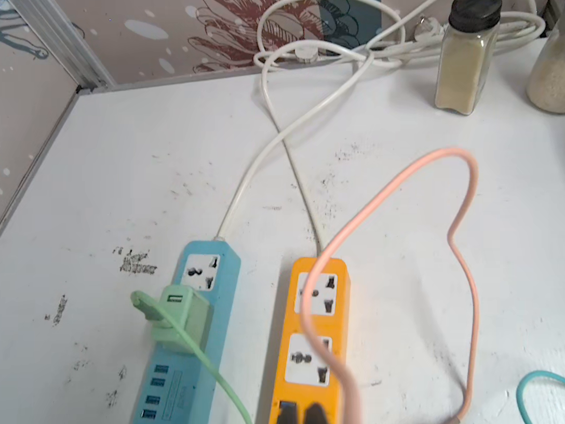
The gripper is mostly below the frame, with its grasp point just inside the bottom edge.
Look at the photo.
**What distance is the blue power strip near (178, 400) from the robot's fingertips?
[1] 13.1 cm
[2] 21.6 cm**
[2] 21.6 cm

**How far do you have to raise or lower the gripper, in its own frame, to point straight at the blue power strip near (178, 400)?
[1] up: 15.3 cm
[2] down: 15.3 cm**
[2] down: 15.3 cm

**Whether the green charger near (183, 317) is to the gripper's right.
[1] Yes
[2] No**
[2] No

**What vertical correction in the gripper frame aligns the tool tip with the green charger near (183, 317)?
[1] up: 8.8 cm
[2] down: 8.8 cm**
[2] down: 8.8 cm

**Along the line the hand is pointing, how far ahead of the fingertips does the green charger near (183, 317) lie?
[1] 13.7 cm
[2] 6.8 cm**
[1] 13.7 cm

